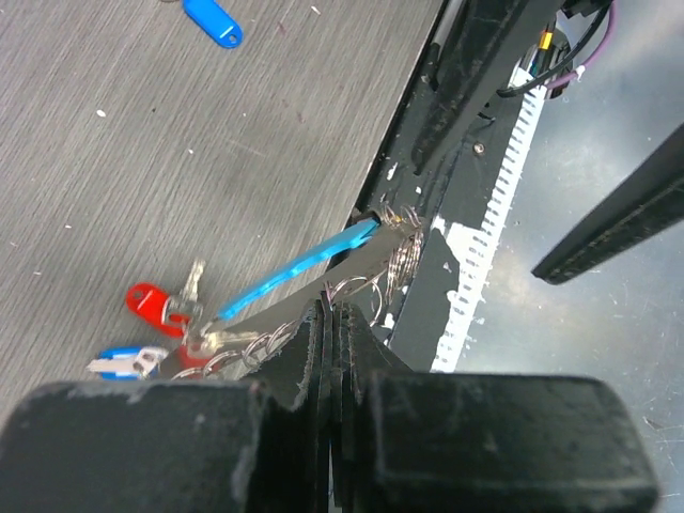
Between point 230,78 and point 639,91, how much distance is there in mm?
442

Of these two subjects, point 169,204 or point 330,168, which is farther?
point 330,168

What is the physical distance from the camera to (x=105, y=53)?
0.287m

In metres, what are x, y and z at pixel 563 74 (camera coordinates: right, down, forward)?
(0.225, -0.188, 0.423)

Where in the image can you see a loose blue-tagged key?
(211, 20)

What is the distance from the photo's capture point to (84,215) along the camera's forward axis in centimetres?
27.6

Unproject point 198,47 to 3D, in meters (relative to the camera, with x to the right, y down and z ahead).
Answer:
(-0.107, -0.156, 0.308)

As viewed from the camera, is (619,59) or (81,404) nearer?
(81,404)

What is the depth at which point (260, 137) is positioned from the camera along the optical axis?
319 millimetres

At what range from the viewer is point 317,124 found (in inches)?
13.17

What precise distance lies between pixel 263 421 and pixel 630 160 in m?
0.530

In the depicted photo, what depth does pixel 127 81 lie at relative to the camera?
290 millimetres

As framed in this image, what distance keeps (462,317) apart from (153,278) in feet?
0.816

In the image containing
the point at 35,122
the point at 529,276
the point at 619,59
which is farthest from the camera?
the point at 619,59

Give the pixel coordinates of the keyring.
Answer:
(404, 262)

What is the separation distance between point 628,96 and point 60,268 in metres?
0.560

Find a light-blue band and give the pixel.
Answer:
(294,273)

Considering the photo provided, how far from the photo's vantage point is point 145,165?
290mm

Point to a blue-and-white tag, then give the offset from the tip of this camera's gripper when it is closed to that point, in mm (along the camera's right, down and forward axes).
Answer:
[123, 361], offset (-140, 49, 122)

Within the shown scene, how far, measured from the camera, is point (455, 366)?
0.359m

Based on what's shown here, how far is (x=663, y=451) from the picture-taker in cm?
43.4
